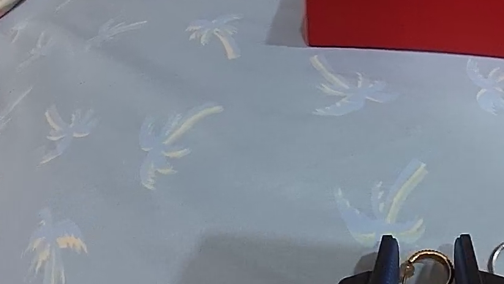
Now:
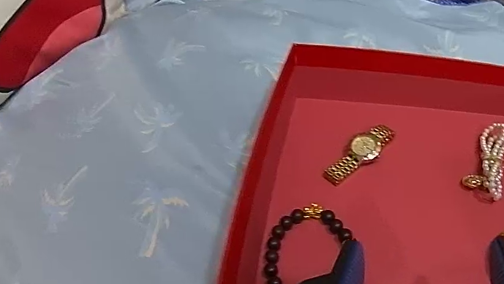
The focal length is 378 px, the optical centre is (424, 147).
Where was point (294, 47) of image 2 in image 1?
out of view
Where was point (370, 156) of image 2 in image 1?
out of view
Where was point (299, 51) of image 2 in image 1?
out of view
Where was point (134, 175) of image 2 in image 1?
out of view
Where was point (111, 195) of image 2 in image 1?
out of view
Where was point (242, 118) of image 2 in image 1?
out of view
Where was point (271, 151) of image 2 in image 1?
out of view
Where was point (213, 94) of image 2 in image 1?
out of view
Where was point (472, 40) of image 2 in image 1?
out of view
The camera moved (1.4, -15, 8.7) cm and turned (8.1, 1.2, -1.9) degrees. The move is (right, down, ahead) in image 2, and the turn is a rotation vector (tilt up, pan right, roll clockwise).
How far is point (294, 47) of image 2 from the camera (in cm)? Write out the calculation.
Match in image 1: out of view, so can't triangulate
Depth by eye: about 25.8 cm
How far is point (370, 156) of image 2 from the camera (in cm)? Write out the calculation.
Match in image 1: out of view, so can't triangulate
Depth by eye: about 24.5 cm
